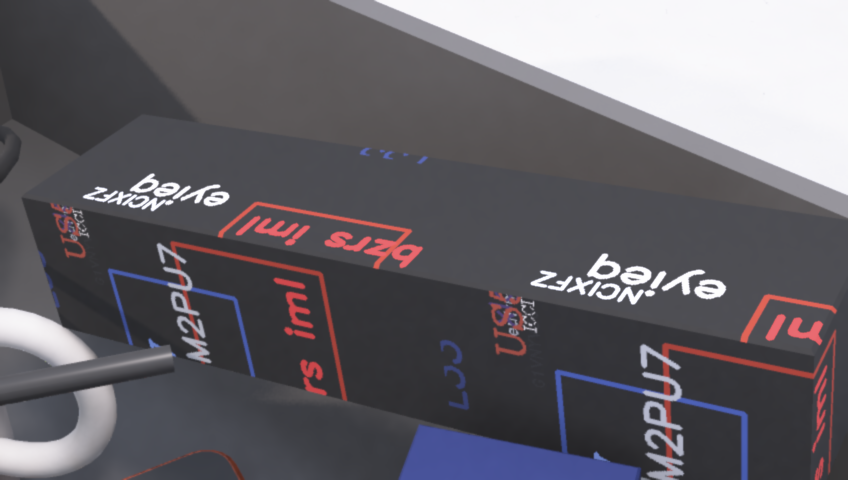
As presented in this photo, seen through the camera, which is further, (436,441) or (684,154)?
(684,154)

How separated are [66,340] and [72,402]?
8.6 centimetres

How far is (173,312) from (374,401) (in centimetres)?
5.5

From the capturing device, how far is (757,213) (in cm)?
27.2

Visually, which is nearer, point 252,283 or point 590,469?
point 590,469

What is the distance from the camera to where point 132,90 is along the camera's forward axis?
466 millimetres

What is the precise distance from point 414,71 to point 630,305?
0.144 m

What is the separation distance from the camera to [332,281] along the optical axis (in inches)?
11.11

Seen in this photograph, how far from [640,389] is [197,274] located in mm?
107

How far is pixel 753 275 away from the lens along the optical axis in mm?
253

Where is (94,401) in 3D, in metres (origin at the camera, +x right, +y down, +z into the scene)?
(-0.086, 0.042, 0.348)

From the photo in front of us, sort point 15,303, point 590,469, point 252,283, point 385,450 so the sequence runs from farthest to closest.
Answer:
point 15,303 > point 385,450 > point 252,283 > point 590,469

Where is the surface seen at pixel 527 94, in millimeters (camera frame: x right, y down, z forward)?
(27, -39, 353)

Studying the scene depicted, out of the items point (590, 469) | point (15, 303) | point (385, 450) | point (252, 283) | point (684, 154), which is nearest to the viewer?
point (590, 469)

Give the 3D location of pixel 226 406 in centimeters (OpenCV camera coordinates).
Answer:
(-6.2, 5.2, 41.9)

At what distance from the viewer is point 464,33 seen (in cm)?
58.8

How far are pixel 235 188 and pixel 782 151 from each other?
288 mm

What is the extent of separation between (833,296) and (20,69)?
0.355 meters

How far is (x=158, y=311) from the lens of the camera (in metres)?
0.318

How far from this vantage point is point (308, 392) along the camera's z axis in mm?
424

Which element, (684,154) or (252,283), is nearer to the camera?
(252,283)

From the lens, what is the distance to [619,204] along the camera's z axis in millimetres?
282

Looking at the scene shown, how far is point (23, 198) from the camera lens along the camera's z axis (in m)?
0.322
